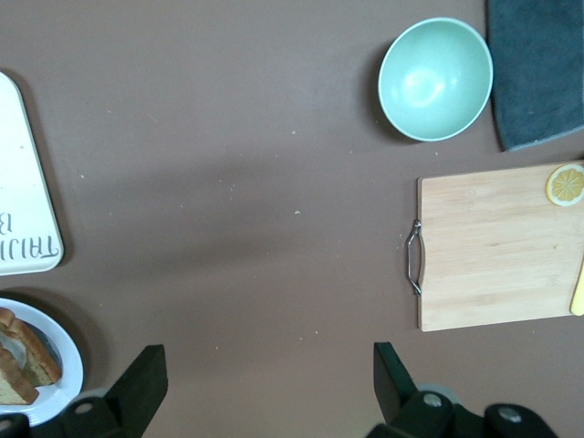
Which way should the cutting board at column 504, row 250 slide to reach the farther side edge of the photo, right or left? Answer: left
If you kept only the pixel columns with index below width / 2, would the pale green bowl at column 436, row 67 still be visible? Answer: no
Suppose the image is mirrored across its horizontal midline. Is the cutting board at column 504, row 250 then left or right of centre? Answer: right
